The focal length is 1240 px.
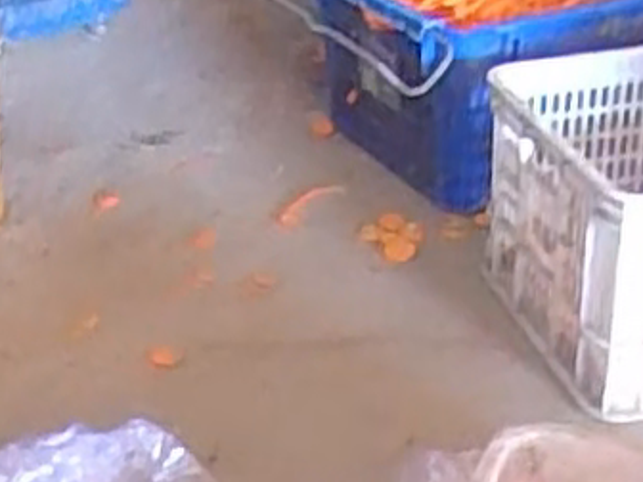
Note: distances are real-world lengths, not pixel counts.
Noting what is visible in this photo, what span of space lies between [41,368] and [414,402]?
457 millimetres

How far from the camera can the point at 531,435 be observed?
87.7cm

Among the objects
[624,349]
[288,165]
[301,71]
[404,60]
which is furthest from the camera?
[301,71]

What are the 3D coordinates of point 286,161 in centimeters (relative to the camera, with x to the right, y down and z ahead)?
(-5.2, -11.5, 179.1)

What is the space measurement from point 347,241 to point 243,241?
144mm

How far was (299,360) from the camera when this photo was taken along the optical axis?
1.438m

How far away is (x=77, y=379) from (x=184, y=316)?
0.557 feet

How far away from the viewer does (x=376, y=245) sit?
1.629 m

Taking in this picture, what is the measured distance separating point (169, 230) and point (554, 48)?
574 millimetres

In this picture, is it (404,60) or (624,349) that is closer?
(624,349)

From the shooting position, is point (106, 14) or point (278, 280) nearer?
point (278, 280)

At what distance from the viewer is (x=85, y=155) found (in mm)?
1842

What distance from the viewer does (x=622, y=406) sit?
4.414 feet

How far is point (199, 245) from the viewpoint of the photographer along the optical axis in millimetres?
1684

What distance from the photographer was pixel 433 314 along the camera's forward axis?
1.502m

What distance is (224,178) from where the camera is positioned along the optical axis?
5.832ft

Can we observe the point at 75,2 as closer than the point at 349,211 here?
No

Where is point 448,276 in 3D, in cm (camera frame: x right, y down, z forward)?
(15.9, 4.4, 156.6)

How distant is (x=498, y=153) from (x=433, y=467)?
1.908 ft

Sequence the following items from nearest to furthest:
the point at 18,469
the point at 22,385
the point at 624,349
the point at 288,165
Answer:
the point at 18,469 → the point at 624,349 → the point at 22,385 → the point at 288,165

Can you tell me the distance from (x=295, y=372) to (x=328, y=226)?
0.952ft

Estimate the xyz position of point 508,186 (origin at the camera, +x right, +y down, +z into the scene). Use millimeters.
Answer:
(219, -64, 1456)

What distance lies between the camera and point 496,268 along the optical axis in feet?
5.006
